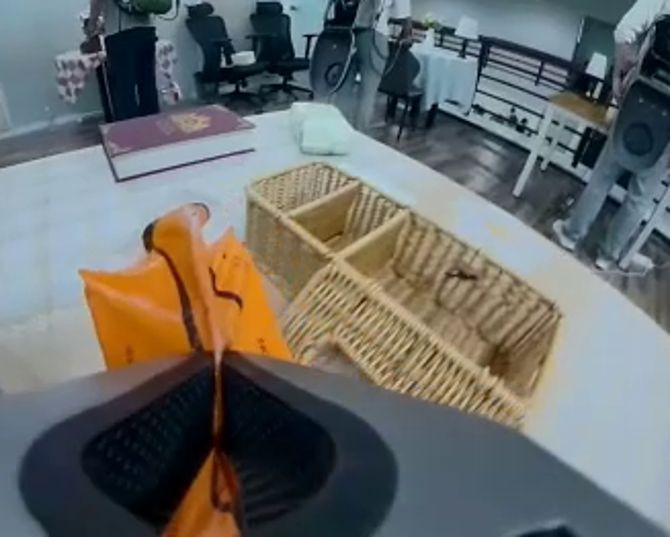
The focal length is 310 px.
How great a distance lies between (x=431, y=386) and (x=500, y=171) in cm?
288.3

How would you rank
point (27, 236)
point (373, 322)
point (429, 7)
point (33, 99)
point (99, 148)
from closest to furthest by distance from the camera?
point (373, 322), point (27, 236), point (99, 148), point (33, 99), point (429, 7)

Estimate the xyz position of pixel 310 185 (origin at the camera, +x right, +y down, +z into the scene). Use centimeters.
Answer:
(-2.8, -10.2, 38.1)

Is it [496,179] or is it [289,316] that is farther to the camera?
[496,179]

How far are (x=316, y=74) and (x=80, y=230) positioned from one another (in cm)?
190.2

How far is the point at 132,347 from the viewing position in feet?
0.402

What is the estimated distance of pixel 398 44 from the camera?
185.2cm

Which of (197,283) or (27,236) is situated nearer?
(197,283)

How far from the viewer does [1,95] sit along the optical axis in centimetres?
141.8

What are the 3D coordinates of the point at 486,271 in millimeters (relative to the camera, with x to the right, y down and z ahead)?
(144, 6, 306)

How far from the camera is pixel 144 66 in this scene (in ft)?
4.806

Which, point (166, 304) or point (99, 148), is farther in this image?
point (99, 148)

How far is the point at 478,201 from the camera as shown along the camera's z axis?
55.9 centimetres

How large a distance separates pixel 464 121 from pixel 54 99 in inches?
175.23

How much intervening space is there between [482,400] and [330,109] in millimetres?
600

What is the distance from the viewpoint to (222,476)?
0.365 feet

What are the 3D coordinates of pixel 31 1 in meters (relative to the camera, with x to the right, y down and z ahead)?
(-2.410, -2.248, 1.133)

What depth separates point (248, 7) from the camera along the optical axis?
264.6cm

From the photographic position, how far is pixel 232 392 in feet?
0.333

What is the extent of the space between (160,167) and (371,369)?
0.441m

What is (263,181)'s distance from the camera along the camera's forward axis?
1.046ft

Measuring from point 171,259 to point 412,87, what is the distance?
2837 millimetres

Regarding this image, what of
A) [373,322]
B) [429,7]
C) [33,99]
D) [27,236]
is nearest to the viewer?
[373,322]
